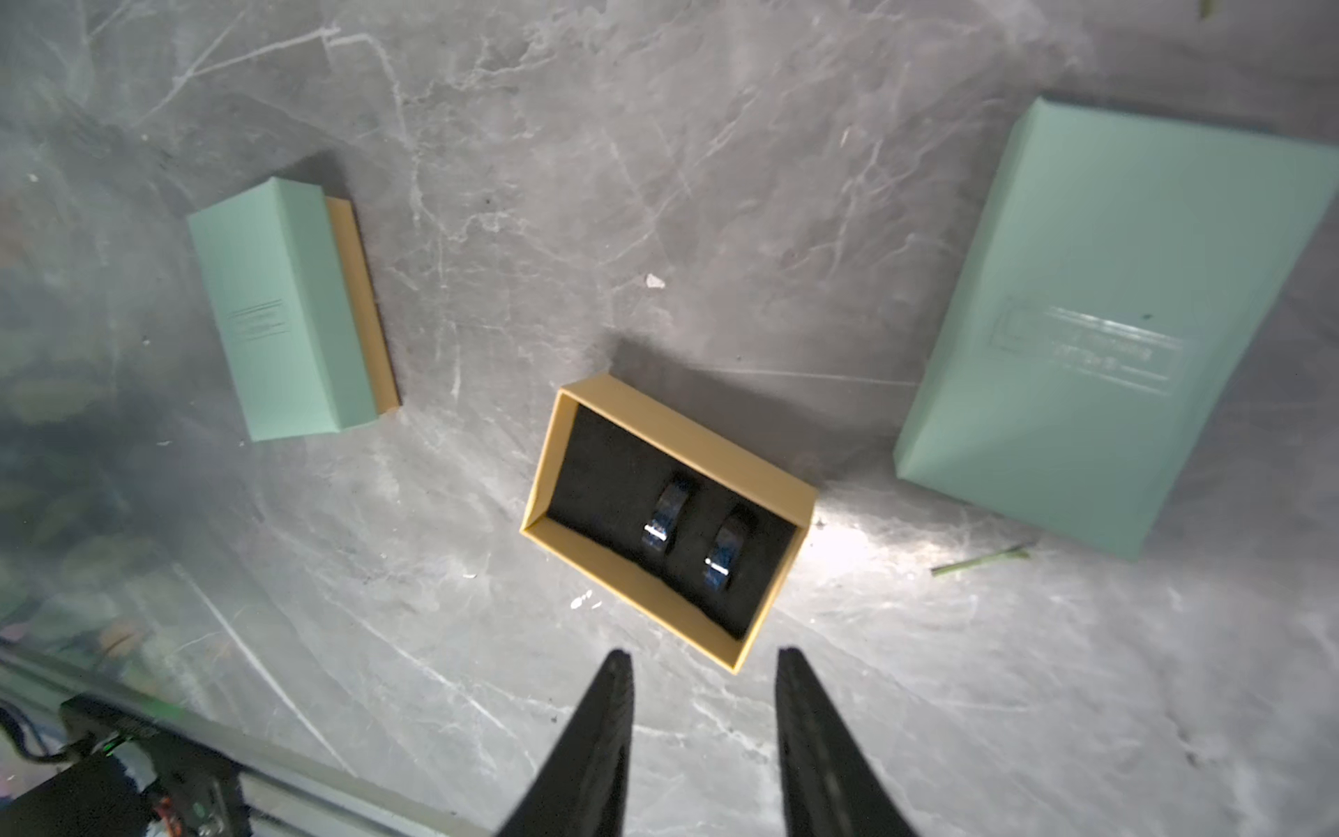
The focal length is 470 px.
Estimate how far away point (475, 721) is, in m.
0.21
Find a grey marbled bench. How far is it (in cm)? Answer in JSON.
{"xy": [725, 181], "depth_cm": 13.0}
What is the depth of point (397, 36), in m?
0.16
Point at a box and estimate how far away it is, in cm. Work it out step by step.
Location: (707, 445)
Opposite edges: (615, 593), (706, 427)
Size in pixels = sqrt((706 - 615)**2 + (593 - 427)**2) = 189 px
Real size ~ 5.5 cm
Depth = focal length * real size / size in pixels = 470 * 5.5 / 189 = 13.7 cm
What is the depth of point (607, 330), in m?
0.15
